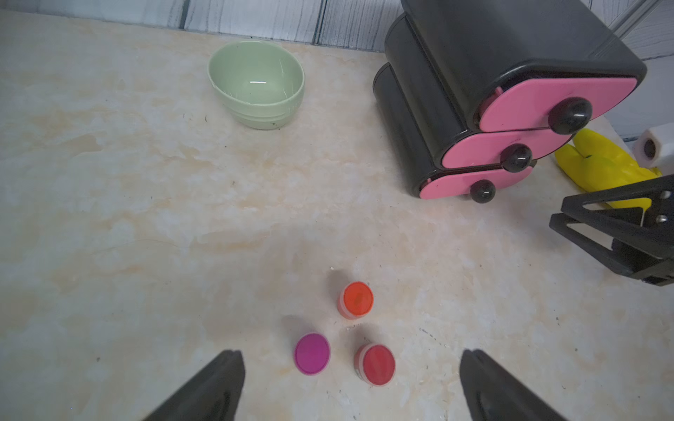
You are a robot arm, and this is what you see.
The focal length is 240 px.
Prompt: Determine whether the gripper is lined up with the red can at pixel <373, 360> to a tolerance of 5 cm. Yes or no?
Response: no

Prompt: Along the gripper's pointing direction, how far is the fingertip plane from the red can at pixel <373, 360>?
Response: 7.2 cm

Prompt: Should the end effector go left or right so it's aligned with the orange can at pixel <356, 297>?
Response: right

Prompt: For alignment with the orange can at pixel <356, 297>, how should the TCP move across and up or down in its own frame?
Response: right 1.3 cm; down 7.7 cm

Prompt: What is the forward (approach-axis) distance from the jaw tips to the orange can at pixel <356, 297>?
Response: 11.1 cm

